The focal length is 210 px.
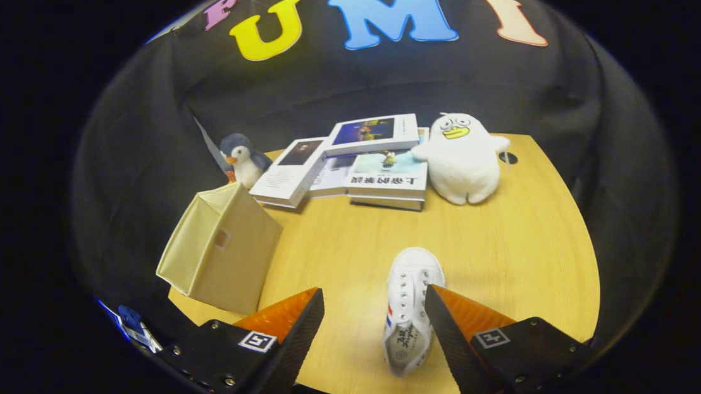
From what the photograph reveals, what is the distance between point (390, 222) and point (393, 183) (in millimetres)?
91

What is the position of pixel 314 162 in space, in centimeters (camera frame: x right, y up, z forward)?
(-9.8, 10.6, 54.2)

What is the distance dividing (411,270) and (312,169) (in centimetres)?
38.3

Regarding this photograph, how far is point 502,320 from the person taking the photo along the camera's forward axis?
0.067 metres

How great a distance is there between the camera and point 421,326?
7.82 inches

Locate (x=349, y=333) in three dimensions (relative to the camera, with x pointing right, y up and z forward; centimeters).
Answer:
(-0.9, -25.2, 26.8)

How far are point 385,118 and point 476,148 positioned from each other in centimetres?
31.4

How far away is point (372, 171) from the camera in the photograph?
42.7cm

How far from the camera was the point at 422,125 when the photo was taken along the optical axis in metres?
0.675

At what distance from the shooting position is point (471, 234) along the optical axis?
32.7 cm

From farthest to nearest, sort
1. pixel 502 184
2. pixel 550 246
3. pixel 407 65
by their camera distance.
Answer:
pixel 407 65 → pixel 502 184 → pixel 550 246

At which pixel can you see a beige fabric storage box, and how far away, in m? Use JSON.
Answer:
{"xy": [222, 252], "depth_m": 0.307}

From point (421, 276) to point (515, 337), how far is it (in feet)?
0.720

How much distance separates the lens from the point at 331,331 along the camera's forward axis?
10.95 inches

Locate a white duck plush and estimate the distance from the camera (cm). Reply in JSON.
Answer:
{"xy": [463, 156], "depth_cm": 31.8}

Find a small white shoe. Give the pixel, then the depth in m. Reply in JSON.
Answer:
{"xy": [410, 312], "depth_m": 0.219}

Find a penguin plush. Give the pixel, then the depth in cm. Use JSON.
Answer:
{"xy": [241, 159], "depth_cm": 54.9}

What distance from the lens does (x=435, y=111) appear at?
24.18 inches

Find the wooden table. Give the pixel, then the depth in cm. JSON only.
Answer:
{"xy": [520, 245], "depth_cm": 27.4}

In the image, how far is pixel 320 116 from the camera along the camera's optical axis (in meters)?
0.759

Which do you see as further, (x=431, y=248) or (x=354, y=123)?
(x=354, y=123)

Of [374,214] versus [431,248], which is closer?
[431,248]
